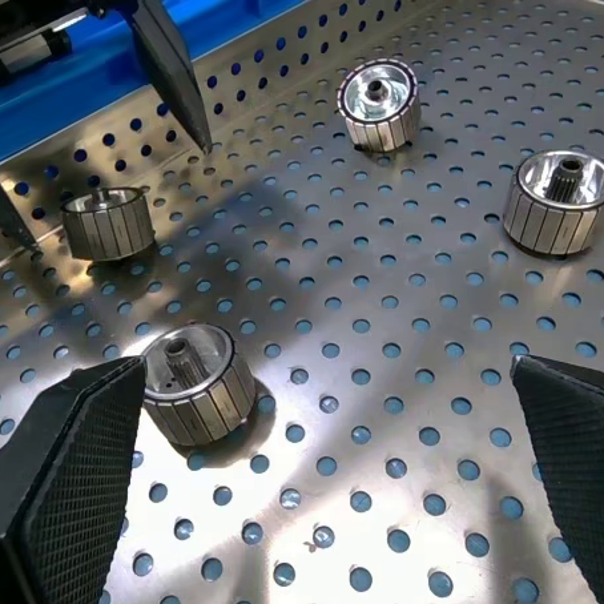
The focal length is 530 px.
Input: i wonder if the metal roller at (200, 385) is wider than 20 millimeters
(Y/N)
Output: Y
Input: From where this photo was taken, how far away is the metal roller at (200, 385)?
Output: It's 160 millimeters away.
